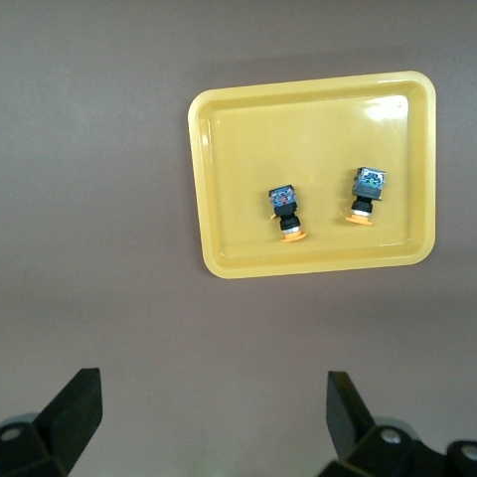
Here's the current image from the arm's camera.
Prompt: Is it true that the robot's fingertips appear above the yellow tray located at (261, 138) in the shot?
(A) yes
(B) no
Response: B

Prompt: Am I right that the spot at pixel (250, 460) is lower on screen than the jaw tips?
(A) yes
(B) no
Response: A

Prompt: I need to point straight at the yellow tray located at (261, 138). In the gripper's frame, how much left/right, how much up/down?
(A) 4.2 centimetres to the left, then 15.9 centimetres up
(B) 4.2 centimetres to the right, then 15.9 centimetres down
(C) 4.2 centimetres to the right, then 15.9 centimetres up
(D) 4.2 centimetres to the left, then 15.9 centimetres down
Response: C

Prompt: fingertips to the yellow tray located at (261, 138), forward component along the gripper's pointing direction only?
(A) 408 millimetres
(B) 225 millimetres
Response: A

